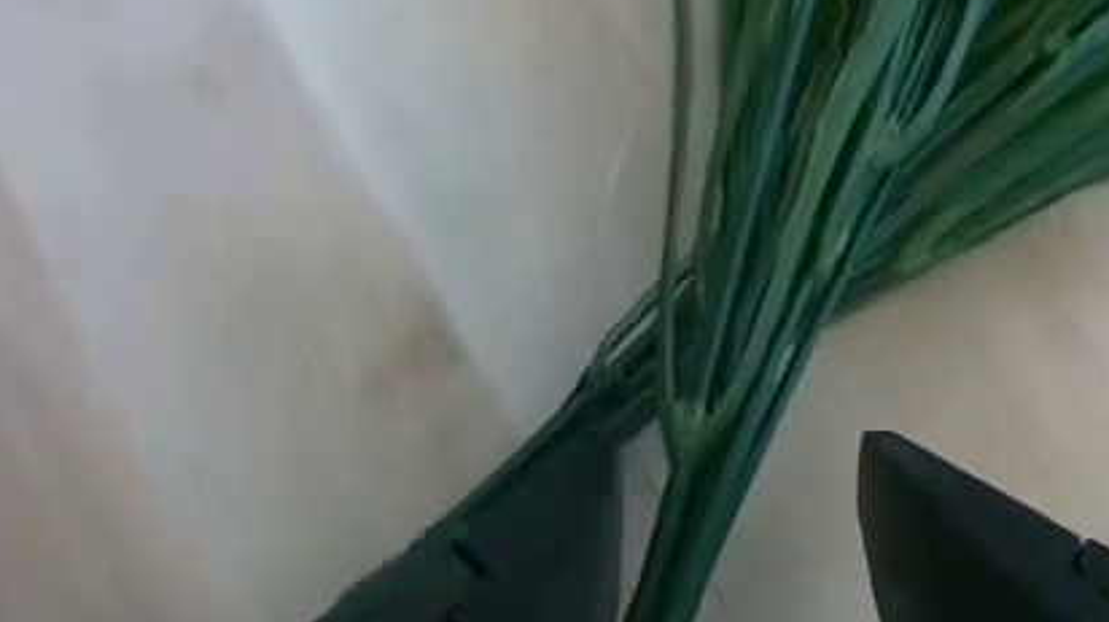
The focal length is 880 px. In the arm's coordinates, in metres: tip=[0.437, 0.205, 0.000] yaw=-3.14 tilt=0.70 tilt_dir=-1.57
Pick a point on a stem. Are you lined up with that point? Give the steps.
Stem: at (641, 617)
Spot straight below the gripper: (759, 485)
Gap right in the picture ≈ -0.015 m
Gap up in the picture ≈ -0.017 m
Picture right, in the arm's axes = (cos(yaw), sin(yaw)) = (cos(-3.14), sin(-3.14)) = (-1.000, -0.002)
Picture up, in the arm's axes = (-sin(yaw), cos(yaw)) = (0.002, -1.000)
Move = gap right × picture right + gap up × picture up = -0.015 × (-1.000, -0.002) + (-0.017) × (0.002, -1.000) = (0.015, 0.017) m
New position = tip + move = (0.437, 0.205) + (0.015, 0.017) = (0.452, 0.222) m
Length of the move = √(0.015² + 0.017²) = 0.023 m
Lined up (within 0.02 m)? 0.023 ≥ 0.02, so no
